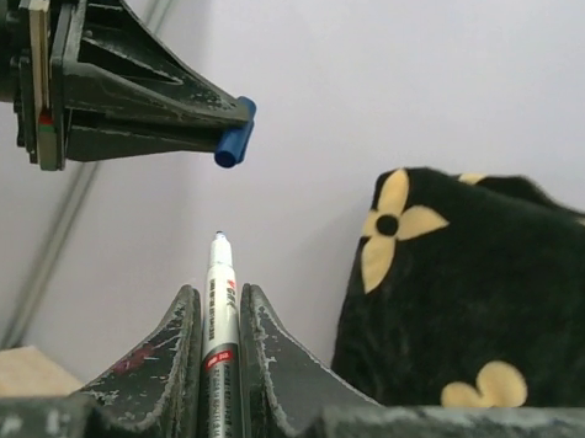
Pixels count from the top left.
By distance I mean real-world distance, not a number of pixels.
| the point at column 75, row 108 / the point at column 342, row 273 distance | 61.7cm |
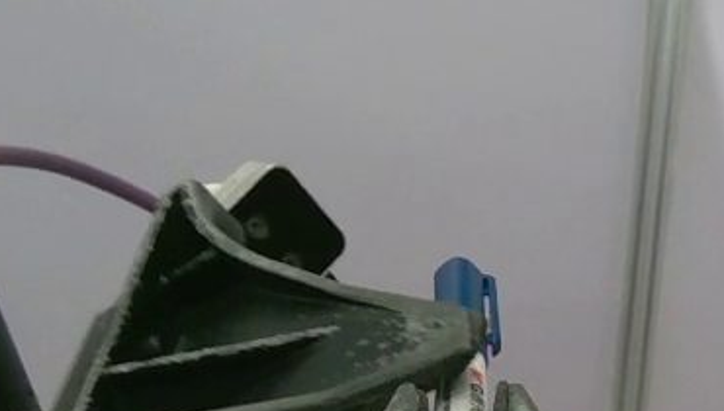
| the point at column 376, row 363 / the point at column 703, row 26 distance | 88.3cm |
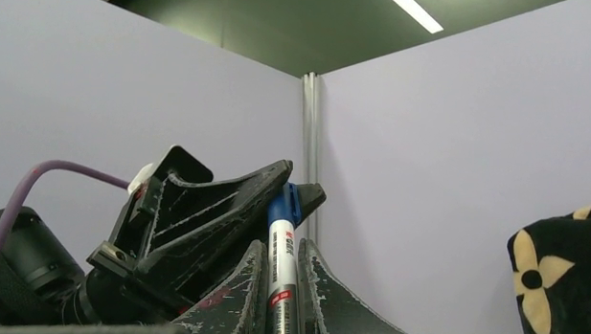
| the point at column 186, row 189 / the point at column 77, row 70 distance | 56.4cm |
